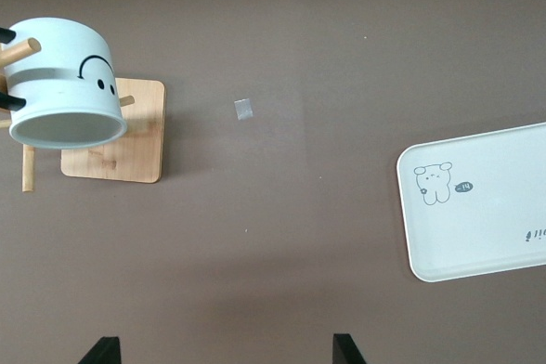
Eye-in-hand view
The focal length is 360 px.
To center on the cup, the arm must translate left.
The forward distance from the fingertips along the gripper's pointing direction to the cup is 13 cm.
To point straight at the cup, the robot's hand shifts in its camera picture up.
